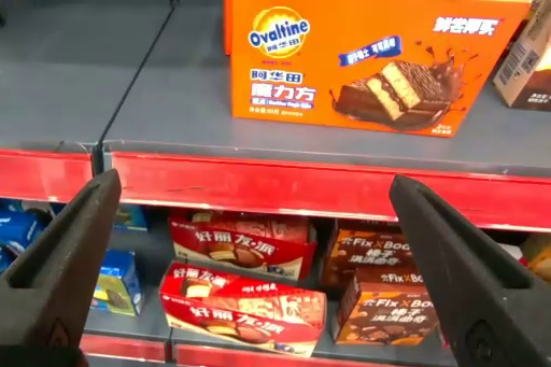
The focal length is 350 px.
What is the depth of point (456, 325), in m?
0.09
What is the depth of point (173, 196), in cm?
27.2
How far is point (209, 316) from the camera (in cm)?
51.3
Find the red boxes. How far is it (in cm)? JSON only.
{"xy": [245, 301], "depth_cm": 48.7}
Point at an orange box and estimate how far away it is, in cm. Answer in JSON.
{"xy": [358, 65], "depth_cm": 23.4}
